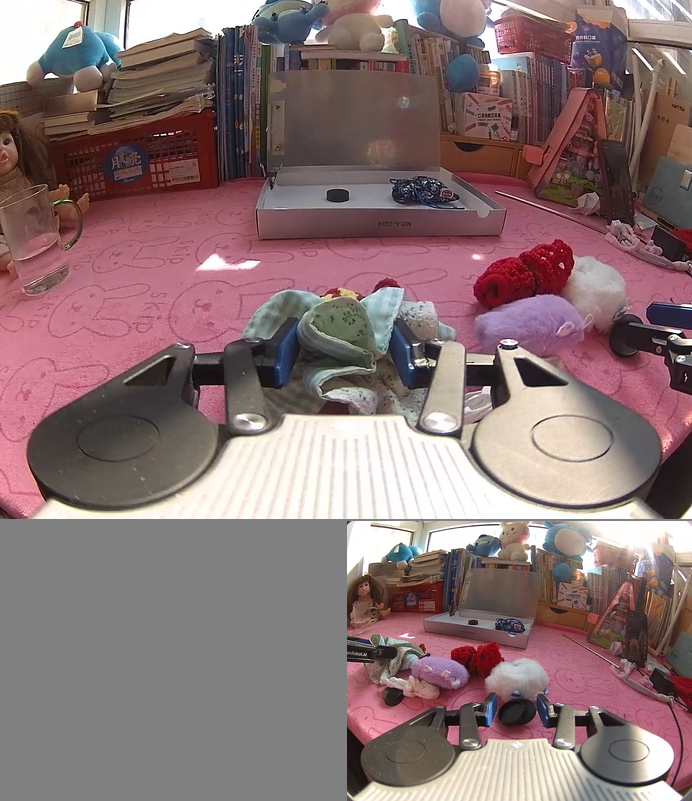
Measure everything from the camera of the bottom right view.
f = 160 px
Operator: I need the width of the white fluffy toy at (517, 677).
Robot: approx. 8.3 centimetres
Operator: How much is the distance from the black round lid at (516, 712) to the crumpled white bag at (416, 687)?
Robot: approx. 12.8 centimetres
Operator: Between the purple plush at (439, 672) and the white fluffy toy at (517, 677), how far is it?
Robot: approx. 9.3 centimetres
